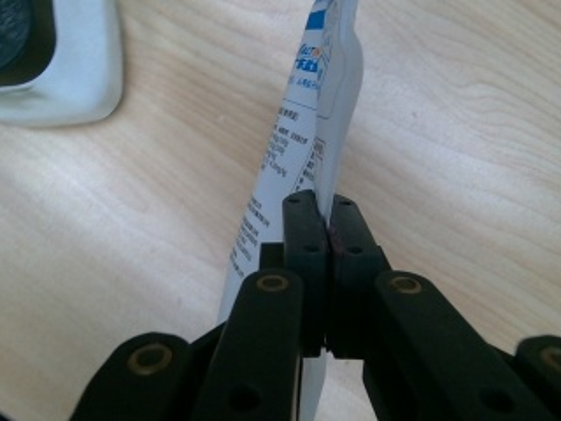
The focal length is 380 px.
<question>Can you tell if point x=540, y=342 is closer to the camera than point x=426, y=144? Reply YES or NO.</question>
<answer>YES</answer>
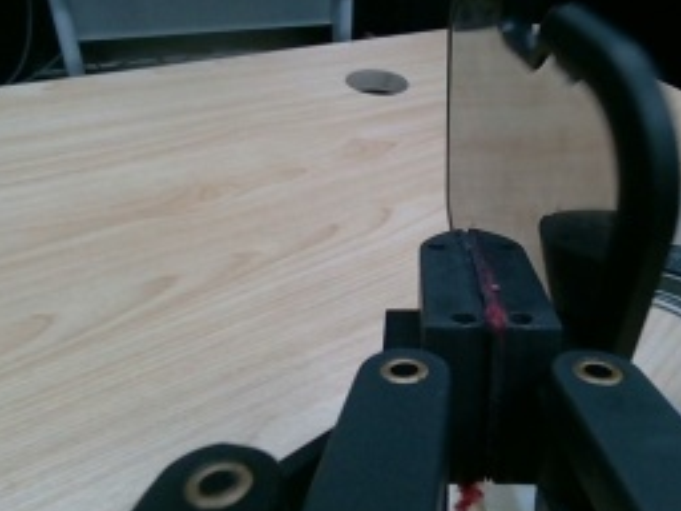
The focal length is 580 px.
<question>Can you tell if point x=597, y=363 is closer to the camera than point x=91, y=352? Reply YES or NO.</question>
<answer>YES</answer>
